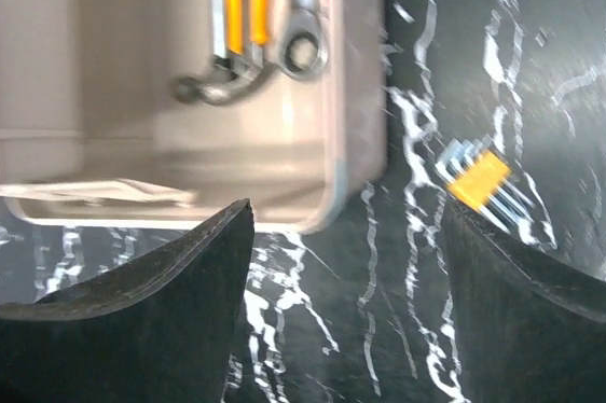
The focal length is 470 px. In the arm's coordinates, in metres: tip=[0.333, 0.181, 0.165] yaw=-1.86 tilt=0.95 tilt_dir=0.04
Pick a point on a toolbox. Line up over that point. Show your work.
Toolbox: pixel (175, 4)
Going straight down, the gripper lands at: (436, 177)
Gap right in the image: about -0.198 m
Gap up in the image: about 0.129 m
Image right, in the arm's axes = (cos(yaw), sin(yaw)) = (cos(-1.86), sin(-1.86)) = (-0.285, -0.958)
Image up, in the arm's axes = (-sin(yaw), cos(yaw)) = (0.958, -0.285)
Move = gap right * image right + gap up * image up = -0.198 * (-0.285, -0.958) + 0.129 * (0.958, -0.285) = (0.180, 0.153) m
Goal = tip + move = (0.333, 0.181) + (0.180, 0.153) = (0.513, 0.334) m
Length of the move = sqrt(0.180^2 + 0.153^2) = 0.236 m
Lined up already (within 0.02 m)? 0.236 >= 0.02, so no
